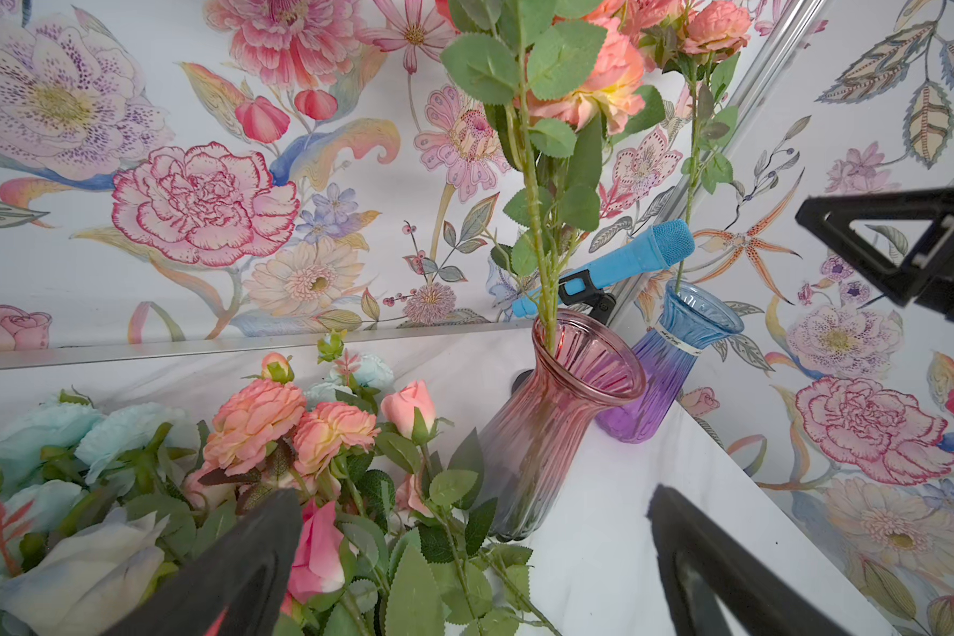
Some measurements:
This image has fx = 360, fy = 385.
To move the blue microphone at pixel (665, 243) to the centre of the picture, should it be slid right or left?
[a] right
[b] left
[b] left

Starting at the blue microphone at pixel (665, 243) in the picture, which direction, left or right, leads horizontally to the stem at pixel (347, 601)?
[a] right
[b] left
[b] left

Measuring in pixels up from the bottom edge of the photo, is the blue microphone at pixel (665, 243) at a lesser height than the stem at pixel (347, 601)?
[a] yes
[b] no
[b] no

